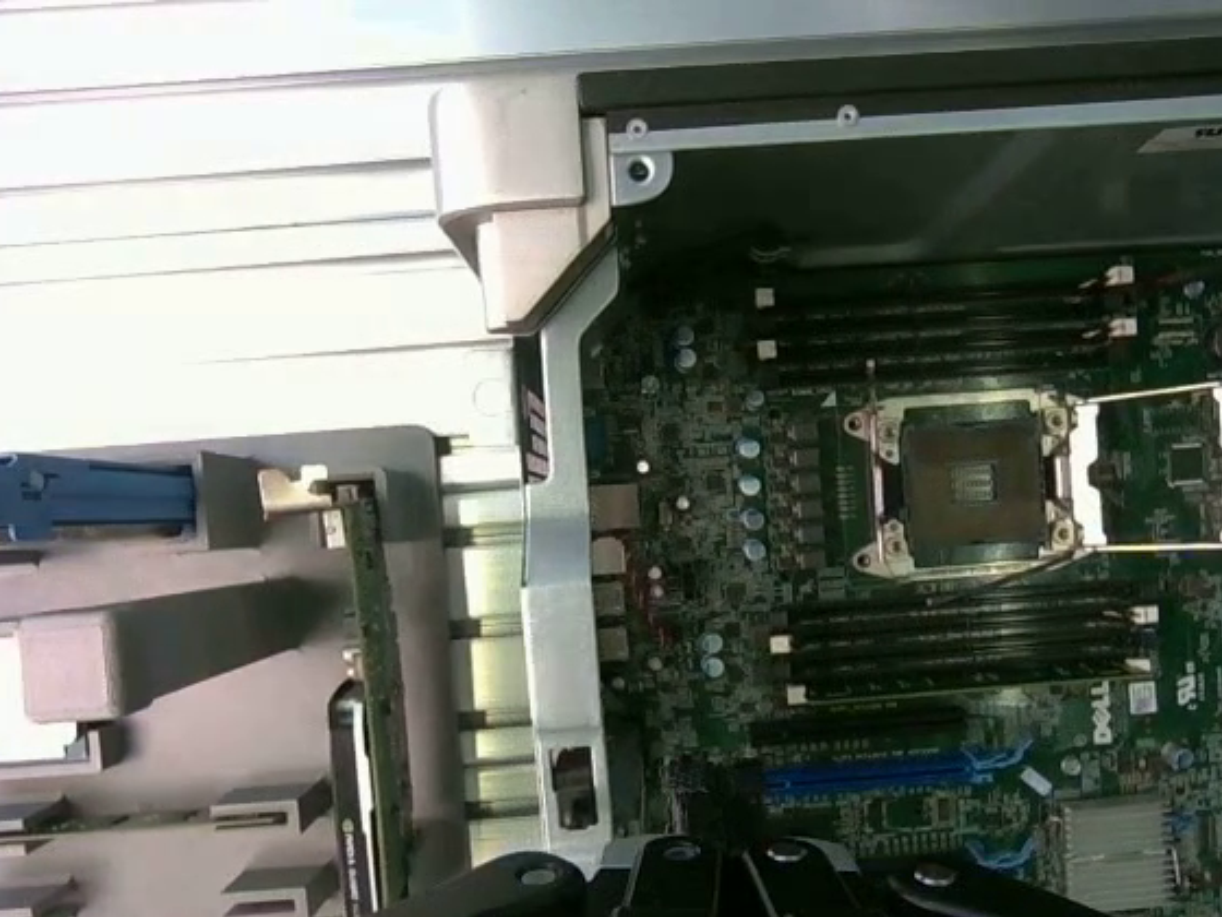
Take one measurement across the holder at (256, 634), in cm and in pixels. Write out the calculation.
Actual size ≈ 2.8 cm
Edges: (176, 594), (190, 684)
Size in pixels = √((190 − 176)² + (684 − 594)²) = 91 px
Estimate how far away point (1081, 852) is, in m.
0.353
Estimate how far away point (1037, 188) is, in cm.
27.5
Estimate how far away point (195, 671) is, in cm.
27.1
